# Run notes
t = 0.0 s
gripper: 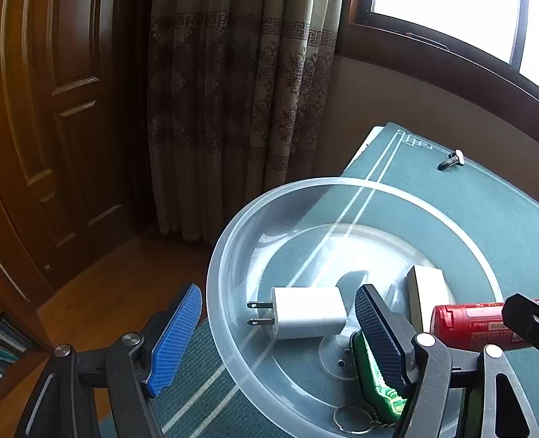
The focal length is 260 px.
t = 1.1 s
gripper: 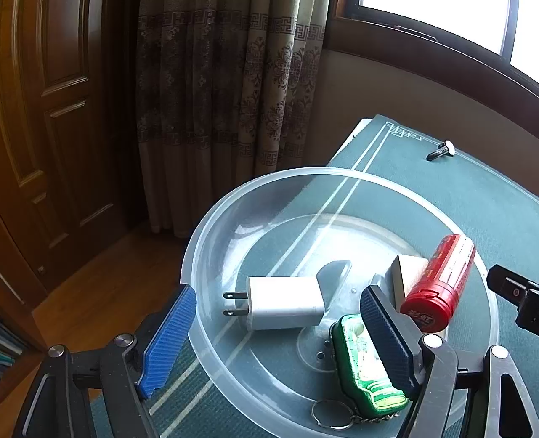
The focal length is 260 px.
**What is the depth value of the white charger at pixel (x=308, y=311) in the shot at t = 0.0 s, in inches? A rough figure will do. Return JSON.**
{"result_in": 6}

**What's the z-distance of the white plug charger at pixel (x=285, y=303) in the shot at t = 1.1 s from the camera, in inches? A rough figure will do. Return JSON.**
{"result_in": 5}

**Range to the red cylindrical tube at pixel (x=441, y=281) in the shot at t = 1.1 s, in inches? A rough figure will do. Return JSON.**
{"result_in": 5}

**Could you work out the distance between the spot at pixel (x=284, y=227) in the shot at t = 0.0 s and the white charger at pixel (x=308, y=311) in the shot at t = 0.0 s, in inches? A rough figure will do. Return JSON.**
{"result_in": 4}

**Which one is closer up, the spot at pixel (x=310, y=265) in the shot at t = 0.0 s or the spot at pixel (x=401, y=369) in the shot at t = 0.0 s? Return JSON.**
{"result": "spot at pixel (x=401, y=369) in the shot at t = 0.0 s"}

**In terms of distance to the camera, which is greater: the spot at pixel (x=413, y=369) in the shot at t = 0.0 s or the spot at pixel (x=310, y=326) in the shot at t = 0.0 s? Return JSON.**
{"result": "spot at pixel (x=310, y=326) in the shot at t = 0.0 s"}

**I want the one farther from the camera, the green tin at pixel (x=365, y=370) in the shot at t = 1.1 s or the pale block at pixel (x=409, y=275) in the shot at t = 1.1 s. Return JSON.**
{"result": "pale block"}

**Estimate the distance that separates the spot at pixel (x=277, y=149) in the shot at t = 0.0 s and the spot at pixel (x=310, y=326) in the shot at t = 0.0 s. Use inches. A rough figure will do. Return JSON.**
{"result_in": 27}

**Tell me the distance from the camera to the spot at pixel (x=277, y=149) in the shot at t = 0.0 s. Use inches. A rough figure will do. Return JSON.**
{"result_in": 30}

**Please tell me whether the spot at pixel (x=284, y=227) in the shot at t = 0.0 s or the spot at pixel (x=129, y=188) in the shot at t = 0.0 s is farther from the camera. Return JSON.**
{"result": "spot at pixel (x=129, y=188) in the shot at t = 0.0 s"}

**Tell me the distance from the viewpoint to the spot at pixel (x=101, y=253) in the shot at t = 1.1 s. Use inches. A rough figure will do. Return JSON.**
{"result_in": 39}

